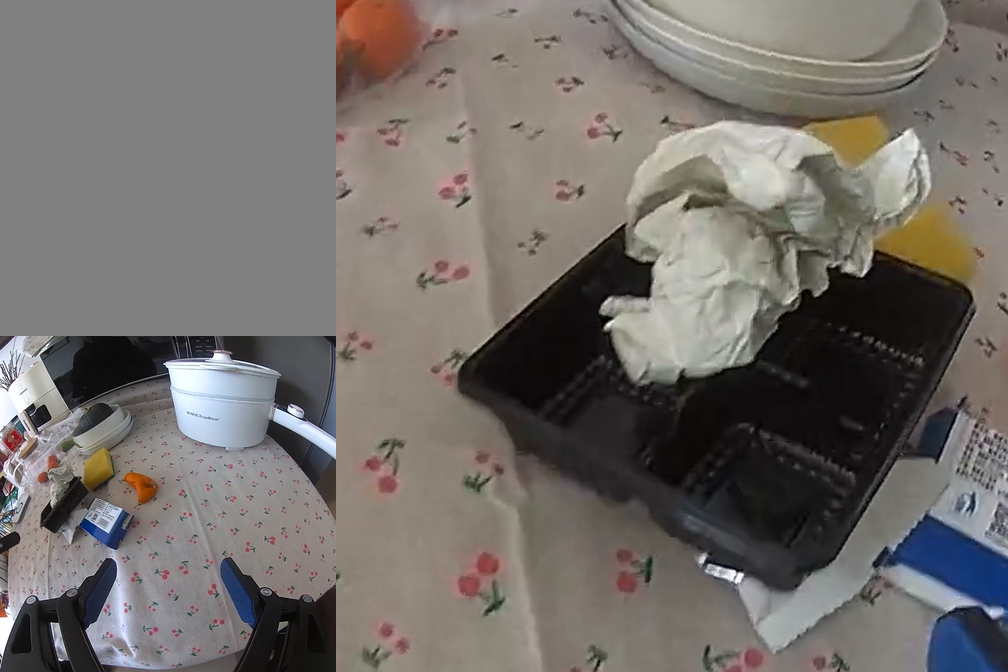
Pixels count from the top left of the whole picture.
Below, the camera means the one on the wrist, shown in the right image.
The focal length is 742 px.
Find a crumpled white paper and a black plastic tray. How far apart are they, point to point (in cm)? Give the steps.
Crumpled white paper: at (761, 240), depth ≈ 20.0 cm
Black plastic tray: at (726, 425), depth ≈ 20.0 cm
Difference across the image ≈ 5.2 cm
Depth difference = 20.0 − 20.0 = 0.0 cm
Straight-line distance = √(difference across the image² + depth difference²) = √(5.2² + 0.0²) = 5.2 cm
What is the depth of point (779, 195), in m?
0.182
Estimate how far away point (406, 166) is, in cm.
27.3
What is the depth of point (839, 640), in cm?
21.6
